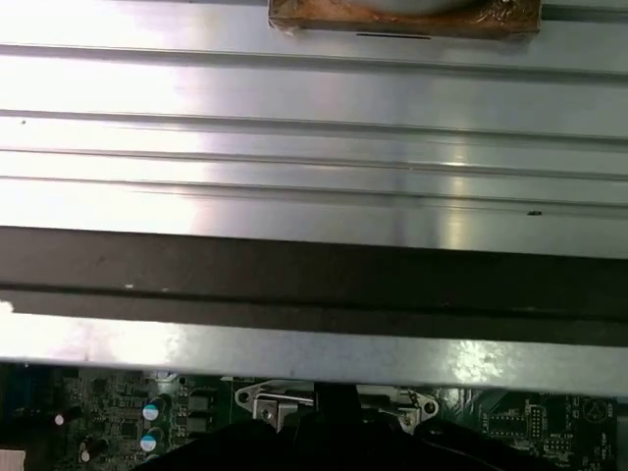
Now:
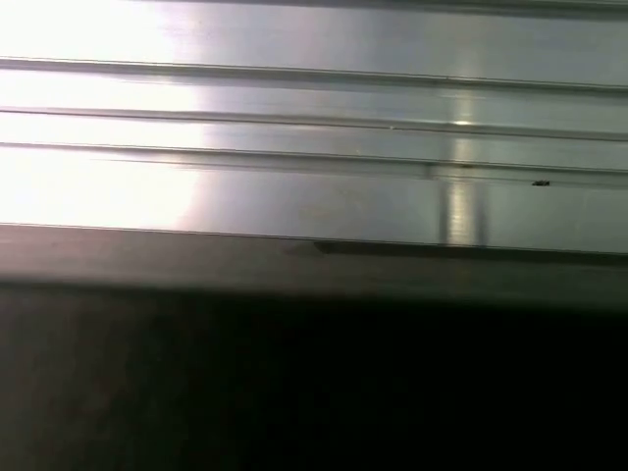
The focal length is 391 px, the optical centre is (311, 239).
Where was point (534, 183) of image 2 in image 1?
[526, 212]
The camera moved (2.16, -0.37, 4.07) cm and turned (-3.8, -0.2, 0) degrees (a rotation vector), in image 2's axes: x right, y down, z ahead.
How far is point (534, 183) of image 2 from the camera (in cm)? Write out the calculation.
In image 1: (526, 212)
Lens distortion: small
With the camera's turn undone = (526, 212) rotated by (3.8, 0.2, 0) degrees = (529, 186)
Shift in x = 529 - 534 = -5 px, too small to triangulate
Estimated depth ≈ 19.2 cm
